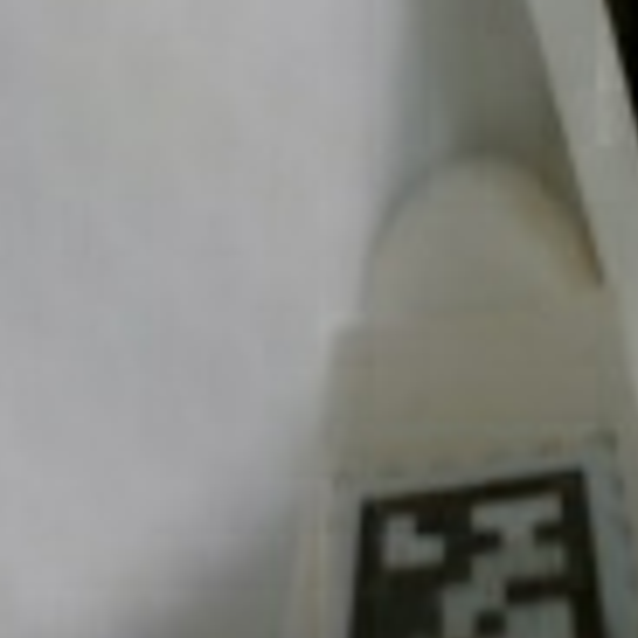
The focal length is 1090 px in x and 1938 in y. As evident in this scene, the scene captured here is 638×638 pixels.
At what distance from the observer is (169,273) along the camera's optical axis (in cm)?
14.4

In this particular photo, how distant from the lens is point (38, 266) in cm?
14.6

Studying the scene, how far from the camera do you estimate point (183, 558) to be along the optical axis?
0.153 m

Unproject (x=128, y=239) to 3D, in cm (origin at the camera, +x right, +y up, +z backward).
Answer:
(-2.5, 0.6, -14.4)

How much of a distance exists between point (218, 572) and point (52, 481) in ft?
0.078

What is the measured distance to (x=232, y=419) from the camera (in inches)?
5.80

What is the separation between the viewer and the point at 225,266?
0.468 ft

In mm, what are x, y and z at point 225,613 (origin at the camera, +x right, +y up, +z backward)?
(-13, -23, -154)

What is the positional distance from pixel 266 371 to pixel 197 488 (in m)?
0.014

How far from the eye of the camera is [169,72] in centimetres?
13.8

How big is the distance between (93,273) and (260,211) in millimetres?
23

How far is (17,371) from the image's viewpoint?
0.492 feet

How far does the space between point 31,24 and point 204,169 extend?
23 millimetres

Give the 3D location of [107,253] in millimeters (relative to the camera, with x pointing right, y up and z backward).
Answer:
(-27, 5, -145)

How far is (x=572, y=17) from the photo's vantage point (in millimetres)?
107

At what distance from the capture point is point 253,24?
135mm
